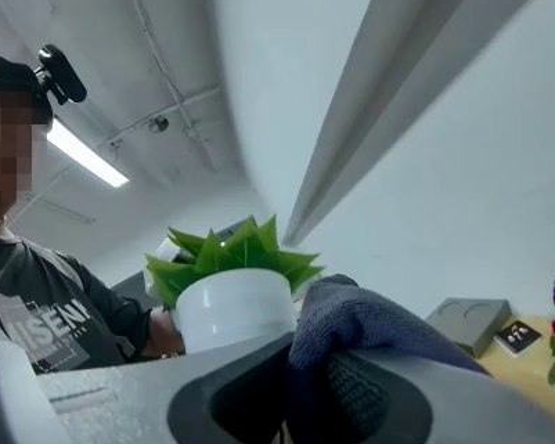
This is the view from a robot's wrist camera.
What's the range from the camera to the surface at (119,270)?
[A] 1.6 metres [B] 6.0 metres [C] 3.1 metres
[C]
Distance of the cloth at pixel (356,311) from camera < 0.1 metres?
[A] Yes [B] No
[A]
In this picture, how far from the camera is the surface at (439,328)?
0.5 metres
